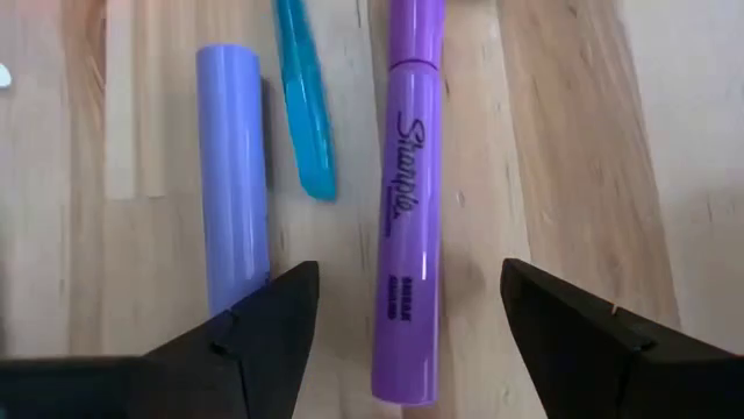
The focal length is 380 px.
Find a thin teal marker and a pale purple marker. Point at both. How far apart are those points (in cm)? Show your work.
Thin teal marker: pixel (305, 105), depth ≈ 10.7 cm
Pale purple marker: pixel (233, 162), depth ≈ 9.8 cm
Offset across the image ≈ 2.4 cm
Depth offset = 10.7 - 9.8 = 0.9 cm
Straight-line distance = sqrt(offset across the image^2 + depth offset^2) = sqrt(2.4^2 + 0.9^2) = 2.6 cm
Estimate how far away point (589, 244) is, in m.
0.113
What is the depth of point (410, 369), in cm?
9.3
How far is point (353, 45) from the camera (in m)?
0.121
